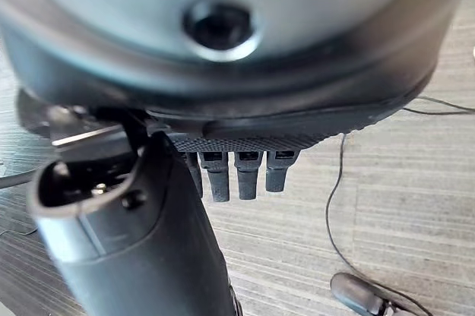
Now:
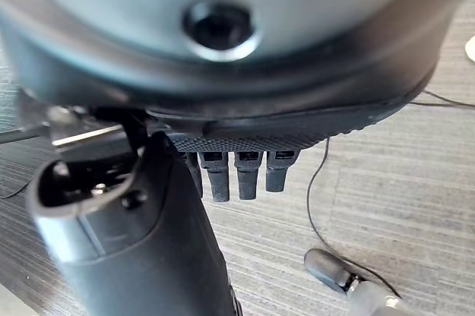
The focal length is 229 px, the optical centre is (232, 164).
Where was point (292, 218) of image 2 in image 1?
[312, 240]
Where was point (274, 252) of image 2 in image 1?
[297, 278]
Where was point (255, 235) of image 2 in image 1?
[275, 261]
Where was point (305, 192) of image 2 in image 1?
[324, 212]
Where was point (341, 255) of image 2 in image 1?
[370, 279]
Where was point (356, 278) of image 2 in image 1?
[390, 305]
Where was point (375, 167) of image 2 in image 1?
[394, 182]
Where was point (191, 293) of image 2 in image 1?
on the gripper
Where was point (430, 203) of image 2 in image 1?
[459, 217]
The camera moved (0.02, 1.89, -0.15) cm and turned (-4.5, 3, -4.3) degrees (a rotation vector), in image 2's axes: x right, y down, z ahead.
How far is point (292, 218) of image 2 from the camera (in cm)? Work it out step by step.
In image 1: (312, 240)
Lens distortion: small
With the camera's turn undone = (312, 240) rotated by (4.5, -3, 4.3) degrees = (292, 225)
Parallax in y = 225 − 218 = 7 px, too small to triangulate
Depth by eye ≈ 64.9 cm
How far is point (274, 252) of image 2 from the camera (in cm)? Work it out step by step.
In image 1: (297, 278)
Lens distortion: small
With the camera's turn undone = (297, 278) rotated by (4.5, -3, 4.3) degrees = (275, 259)
Parallax in y = 259 − 252 = 7 px, too small to triangulate
Depth by eye ≈ 64.9 cm
